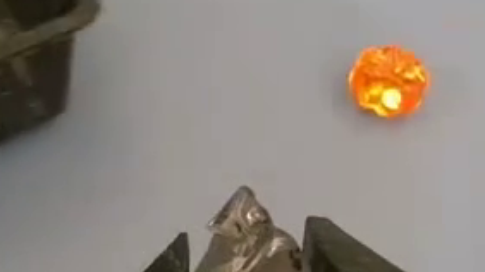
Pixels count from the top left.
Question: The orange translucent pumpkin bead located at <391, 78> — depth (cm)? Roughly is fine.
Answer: About 17 centimeters.

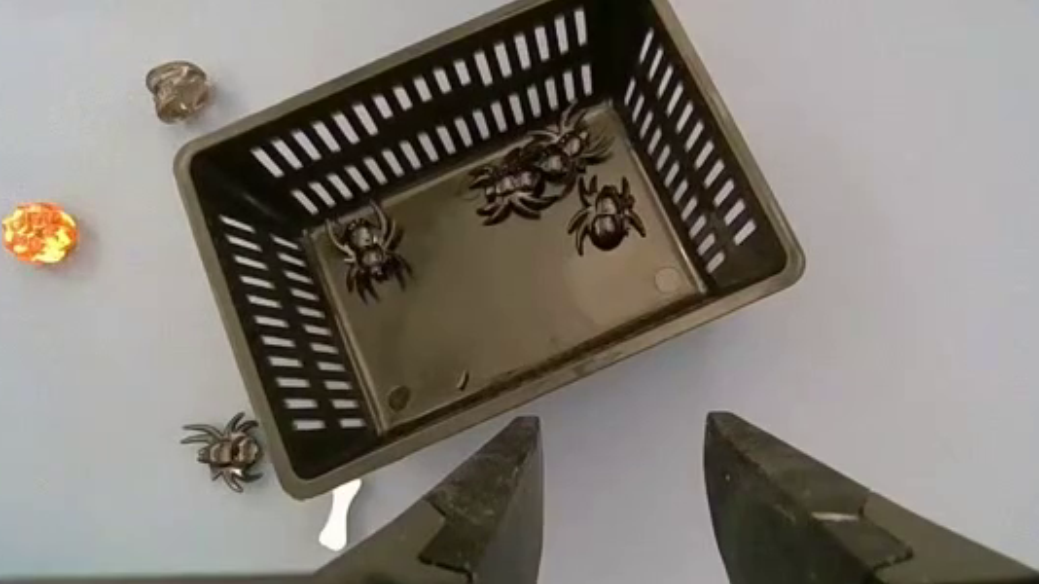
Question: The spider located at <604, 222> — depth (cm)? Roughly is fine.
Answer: About 23 centimeters.

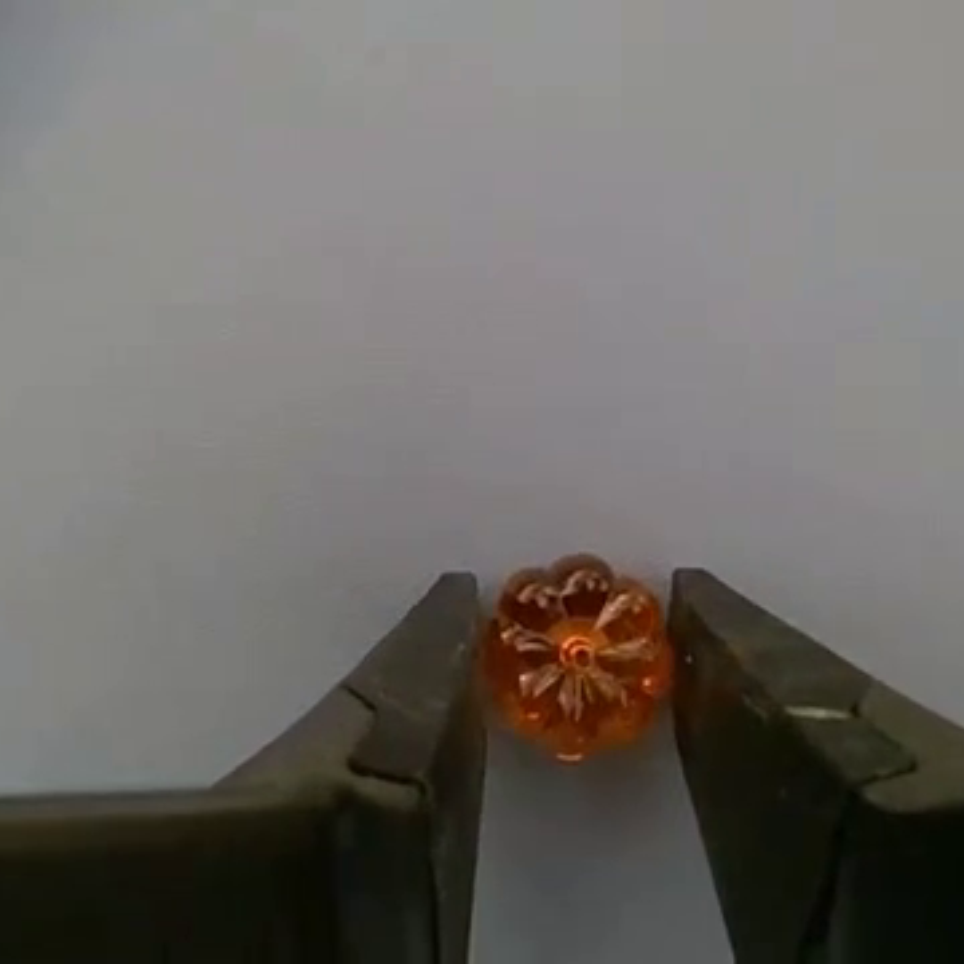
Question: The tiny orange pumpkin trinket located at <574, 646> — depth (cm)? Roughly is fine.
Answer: About 10 centimeters.

